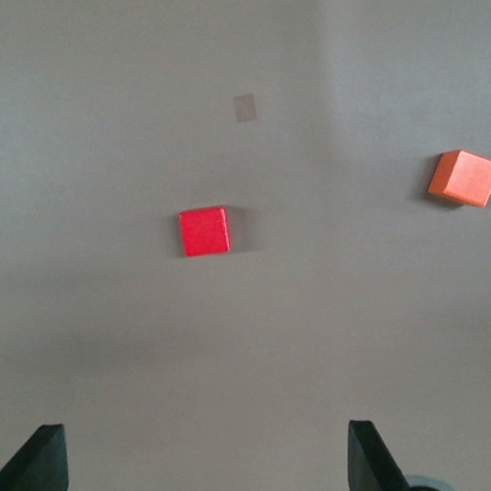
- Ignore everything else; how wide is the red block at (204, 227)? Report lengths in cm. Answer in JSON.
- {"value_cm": 5}
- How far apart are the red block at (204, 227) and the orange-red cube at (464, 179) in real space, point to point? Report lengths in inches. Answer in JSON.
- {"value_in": 11}
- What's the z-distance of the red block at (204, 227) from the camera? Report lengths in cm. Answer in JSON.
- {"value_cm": 52}
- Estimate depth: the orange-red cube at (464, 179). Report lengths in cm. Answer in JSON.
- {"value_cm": 51}
